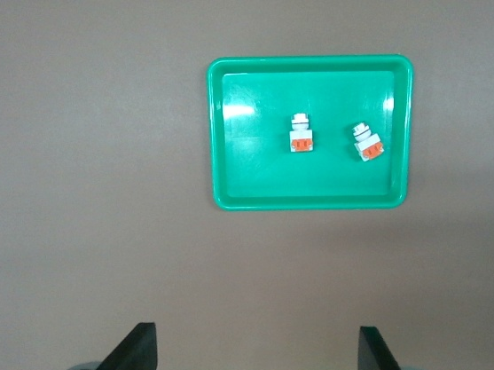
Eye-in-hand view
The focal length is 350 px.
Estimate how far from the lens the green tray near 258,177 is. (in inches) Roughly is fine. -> 24in or so.
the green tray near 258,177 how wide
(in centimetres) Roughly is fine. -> The green tray near 258,177: about 34cm.
